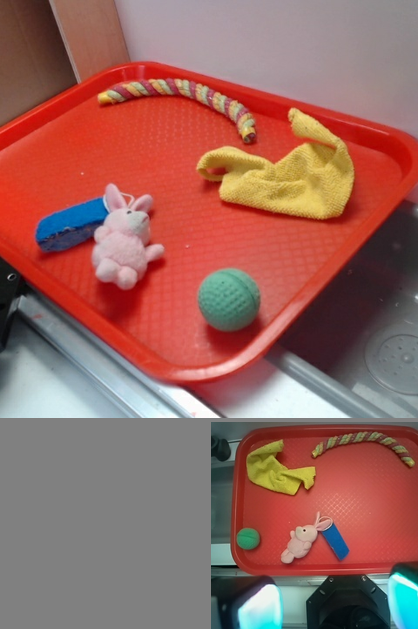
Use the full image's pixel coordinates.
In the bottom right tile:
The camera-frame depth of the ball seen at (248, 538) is 25.0 cm.
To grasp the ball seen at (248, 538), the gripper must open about 3.8 cm.
